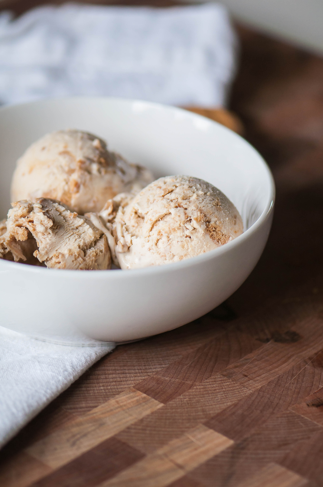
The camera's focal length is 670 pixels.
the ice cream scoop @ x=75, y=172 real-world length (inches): 2.5
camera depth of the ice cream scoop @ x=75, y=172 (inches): 12.2
